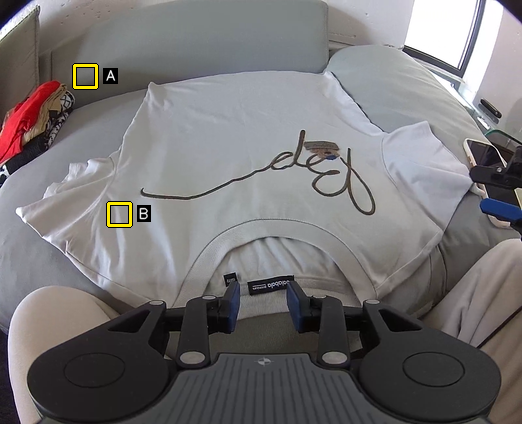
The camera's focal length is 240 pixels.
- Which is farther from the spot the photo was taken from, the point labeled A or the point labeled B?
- The point labeled A sits farther back.
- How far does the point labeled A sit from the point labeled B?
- Close to 65.1 cm.
